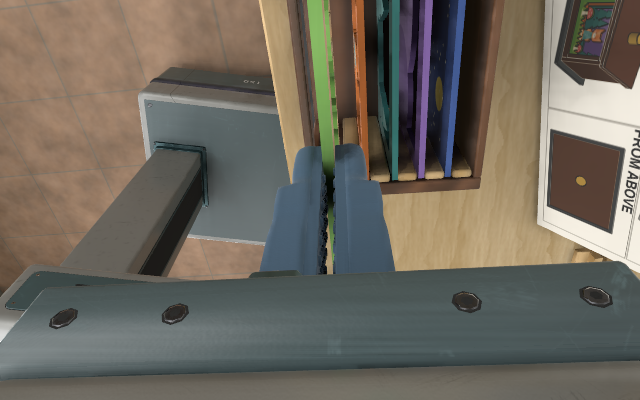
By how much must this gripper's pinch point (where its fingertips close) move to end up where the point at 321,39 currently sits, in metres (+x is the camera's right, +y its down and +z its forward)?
(-0.004, -0.035, -0.041)

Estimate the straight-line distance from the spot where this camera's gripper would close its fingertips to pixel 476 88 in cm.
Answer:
15.9

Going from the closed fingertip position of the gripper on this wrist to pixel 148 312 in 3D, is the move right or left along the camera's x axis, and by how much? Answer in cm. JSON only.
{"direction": "left", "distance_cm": 3.5}

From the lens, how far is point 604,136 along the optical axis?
354 millimetres

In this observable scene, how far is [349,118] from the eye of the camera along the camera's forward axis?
39.0 cm

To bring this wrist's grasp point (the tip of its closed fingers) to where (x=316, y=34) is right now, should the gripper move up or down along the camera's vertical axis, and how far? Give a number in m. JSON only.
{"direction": "up", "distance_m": 0.036}

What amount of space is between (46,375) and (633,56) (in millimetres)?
391

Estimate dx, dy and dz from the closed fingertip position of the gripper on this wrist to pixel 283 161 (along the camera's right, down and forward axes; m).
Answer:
(-0.098, -0.086, 0.900)

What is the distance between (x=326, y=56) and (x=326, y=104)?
1.5cm

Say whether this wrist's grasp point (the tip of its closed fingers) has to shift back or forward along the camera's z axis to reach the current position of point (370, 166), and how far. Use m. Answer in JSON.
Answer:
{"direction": "forward", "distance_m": 0.145}

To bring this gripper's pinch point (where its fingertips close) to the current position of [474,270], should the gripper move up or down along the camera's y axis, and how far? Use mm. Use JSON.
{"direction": "down", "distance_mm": 26}

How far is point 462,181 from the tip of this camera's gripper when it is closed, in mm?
162

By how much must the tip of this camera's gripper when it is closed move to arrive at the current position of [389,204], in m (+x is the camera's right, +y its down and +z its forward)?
(0.074, 0.018, 0.306)

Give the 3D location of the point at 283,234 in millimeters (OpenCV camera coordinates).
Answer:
(-10, 9, 111)

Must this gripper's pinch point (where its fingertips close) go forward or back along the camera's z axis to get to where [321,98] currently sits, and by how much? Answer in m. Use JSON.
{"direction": "back", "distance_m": 0.031}

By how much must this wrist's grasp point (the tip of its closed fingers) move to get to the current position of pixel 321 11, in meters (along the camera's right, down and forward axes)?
(-0.004, -0.041, -0.045)

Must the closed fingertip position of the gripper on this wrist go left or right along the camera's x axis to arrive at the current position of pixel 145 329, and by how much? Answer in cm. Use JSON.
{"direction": "left", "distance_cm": 3.4}

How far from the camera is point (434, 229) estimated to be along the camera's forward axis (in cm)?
48.6

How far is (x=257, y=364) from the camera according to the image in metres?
0.063
